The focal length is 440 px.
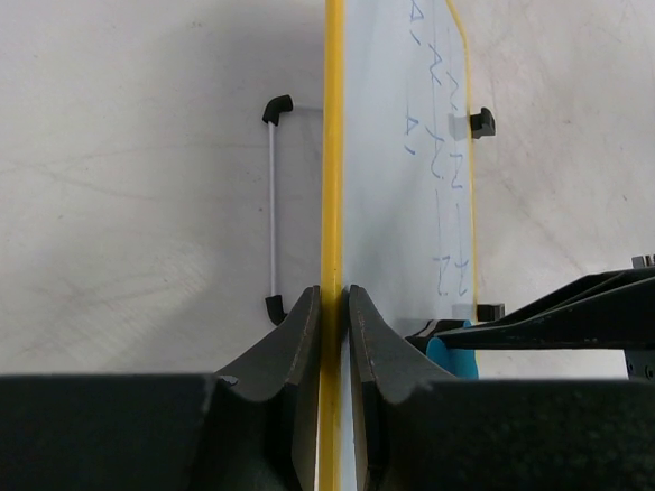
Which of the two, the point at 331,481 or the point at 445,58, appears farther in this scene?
the point at 445,58

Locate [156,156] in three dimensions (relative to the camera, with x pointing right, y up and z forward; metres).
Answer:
(-0.106, 0.055, 0.275)

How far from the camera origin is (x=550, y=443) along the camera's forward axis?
0.03m

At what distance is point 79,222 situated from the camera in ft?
0.84

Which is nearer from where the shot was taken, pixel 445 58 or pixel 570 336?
pixel 570 336

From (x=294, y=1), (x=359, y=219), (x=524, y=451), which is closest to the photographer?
(x=524, y=451)

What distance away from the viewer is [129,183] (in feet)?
0.88

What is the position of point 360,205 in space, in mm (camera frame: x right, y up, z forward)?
(12, 15, 163)

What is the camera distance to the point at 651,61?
0.45 m

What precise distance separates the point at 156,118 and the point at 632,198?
43.3 cm

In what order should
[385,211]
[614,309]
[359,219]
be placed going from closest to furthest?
[614,309] < [359,219] < [385,211]

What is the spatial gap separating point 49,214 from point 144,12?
0.462ft

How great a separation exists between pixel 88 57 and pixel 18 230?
0.11 meters

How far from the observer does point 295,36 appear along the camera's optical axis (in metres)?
0.32

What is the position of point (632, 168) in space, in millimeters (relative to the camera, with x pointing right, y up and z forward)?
(303, 76, 425)

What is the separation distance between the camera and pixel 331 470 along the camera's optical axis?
5.35 inches

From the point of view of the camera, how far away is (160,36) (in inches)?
11.21

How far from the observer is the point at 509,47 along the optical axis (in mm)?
386

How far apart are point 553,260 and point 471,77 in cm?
17.3

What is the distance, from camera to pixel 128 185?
268 mm

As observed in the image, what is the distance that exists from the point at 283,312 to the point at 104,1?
22.4 centimetres

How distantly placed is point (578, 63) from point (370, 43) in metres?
0.34
